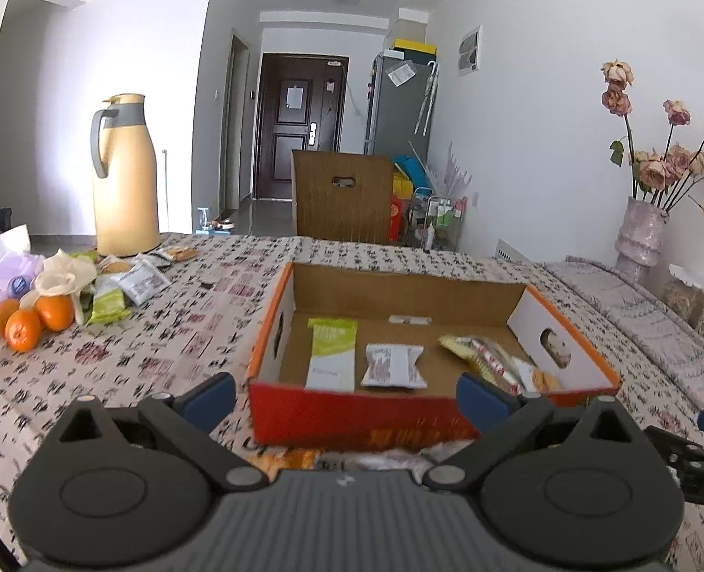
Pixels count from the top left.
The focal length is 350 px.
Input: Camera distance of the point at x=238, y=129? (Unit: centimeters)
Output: 351.5cm
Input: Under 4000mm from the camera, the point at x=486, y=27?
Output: yes
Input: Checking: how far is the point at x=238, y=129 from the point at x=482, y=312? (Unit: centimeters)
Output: 385.8cm
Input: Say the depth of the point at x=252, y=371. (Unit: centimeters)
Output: 22.2cm
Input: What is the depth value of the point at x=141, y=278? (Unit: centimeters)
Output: 42.6cm
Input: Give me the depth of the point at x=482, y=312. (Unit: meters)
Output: 0.448m
